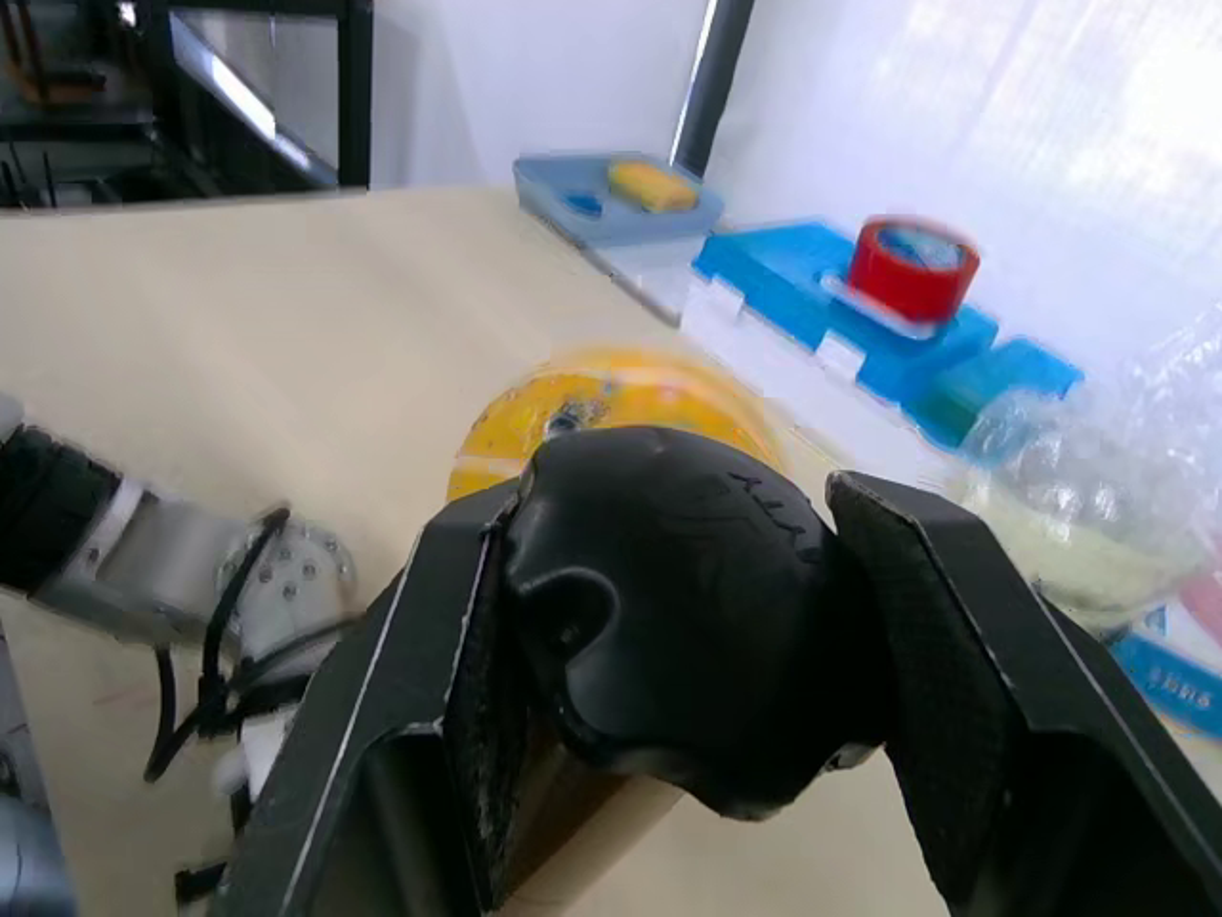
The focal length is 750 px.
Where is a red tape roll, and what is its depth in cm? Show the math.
Pixel: (913, 266)
Edge pixels: (858, 242), (965, 292)
Size in the image = √((965 - 858)² + (292 - 242)²) = 118 px
Physical size ≈ 9.2 cm
Distance = focal length · physical size / size in the image = 750 · 9.2 / 118 = 58.5 cm
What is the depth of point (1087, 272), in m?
0.71
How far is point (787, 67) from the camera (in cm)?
90.4
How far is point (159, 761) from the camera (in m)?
0.30
